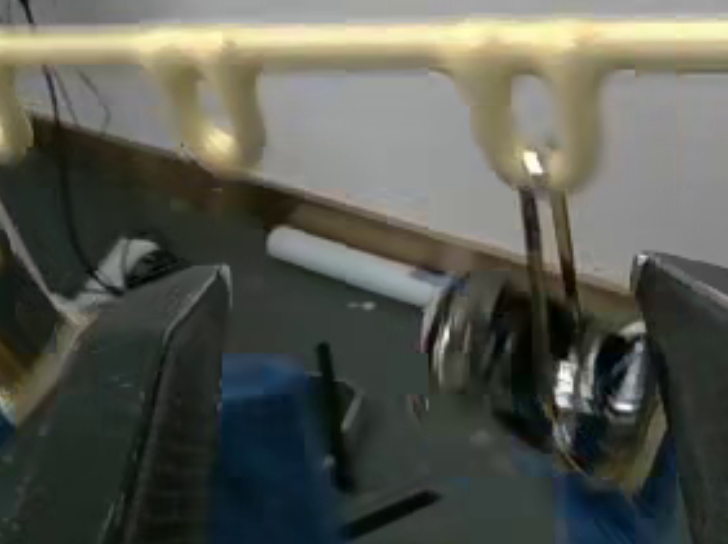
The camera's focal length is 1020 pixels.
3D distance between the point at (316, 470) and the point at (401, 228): 104.9 centimetres.
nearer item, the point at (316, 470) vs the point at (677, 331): The point at (677, 331).
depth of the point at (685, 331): 9.4 centimetres.
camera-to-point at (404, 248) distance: 127.6 centimetres.
